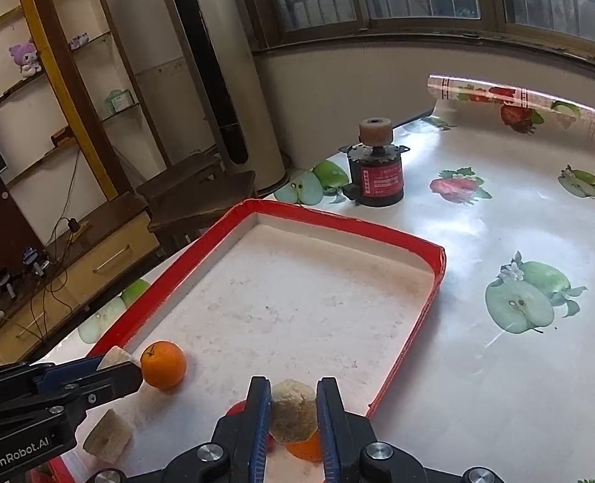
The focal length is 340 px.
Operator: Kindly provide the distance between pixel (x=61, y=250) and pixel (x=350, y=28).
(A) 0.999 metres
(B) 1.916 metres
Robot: (B)
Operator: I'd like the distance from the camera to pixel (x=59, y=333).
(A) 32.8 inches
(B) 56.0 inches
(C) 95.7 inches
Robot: (B)
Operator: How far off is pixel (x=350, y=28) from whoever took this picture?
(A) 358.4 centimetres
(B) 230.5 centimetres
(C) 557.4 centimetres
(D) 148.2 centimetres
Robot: (D)
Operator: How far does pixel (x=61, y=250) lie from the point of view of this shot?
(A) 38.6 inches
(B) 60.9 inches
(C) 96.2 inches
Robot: (B)
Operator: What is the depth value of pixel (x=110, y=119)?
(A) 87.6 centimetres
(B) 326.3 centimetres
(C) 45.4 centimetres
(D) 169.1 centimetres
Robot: (D)
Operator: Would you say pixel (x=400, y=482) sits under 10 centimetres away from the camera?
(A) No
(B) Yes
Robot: (B)
